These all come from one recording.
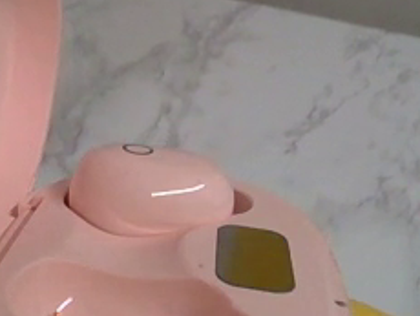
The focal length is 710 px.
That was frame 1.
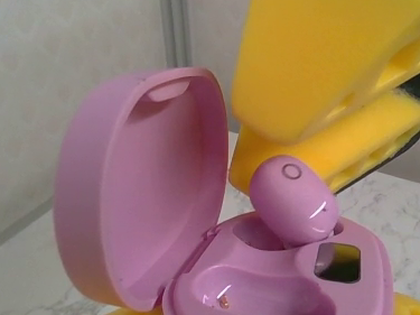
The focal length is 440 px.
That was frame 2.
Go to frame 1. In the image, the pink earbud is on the left.
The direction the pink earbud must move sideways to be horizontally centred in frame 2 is left.
